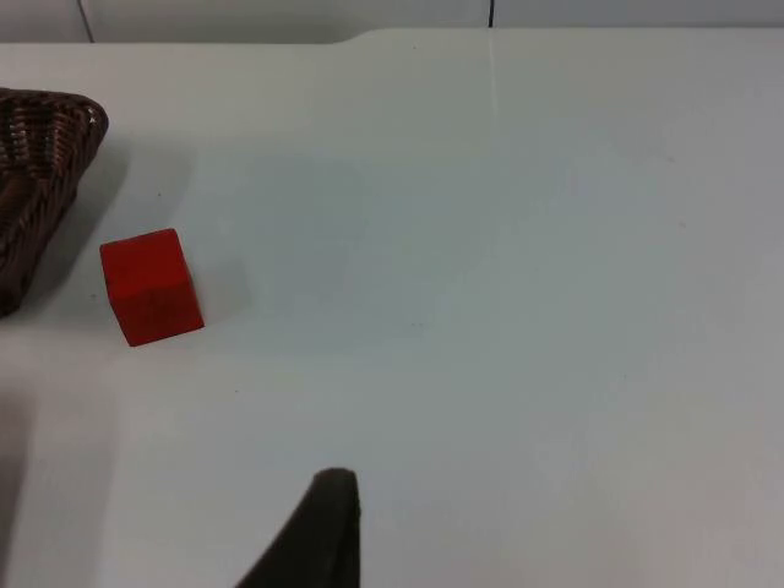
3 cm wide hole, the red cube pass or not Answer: No.
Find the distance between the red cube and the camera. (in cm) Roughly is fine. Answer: 46
